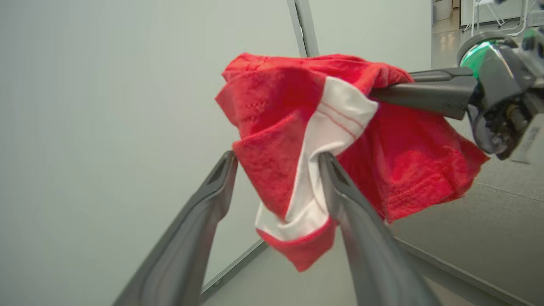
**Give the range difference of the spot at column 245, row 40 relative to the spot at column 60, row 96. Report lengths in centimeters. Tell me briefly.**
About 18.2 cm.

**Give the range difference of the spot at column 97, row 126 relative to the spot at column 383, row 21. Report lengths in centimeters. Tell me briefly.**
About -43.6 cm.

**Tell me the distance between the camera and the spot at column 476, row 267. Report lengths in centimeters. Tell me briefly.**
Roughly 38.9 cm from the viewpoint.

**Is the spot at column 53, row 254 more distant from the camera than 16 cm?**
Yes.

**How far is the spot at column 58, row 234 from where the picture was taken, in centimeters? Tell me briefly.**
Maybe 36.6 cm.

